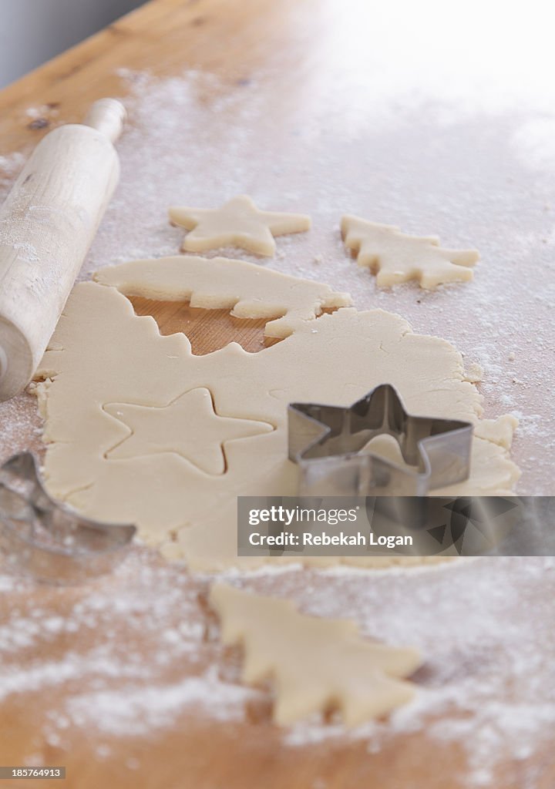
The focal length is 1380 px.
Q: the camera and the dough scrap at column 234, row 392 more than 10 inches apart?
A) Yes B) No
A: A
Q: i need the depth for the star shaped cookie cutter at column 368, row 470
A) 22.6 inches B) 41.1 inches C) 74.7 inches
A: A
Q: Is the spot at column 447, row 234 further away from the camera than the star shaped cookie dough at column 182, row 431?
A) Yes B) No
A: A
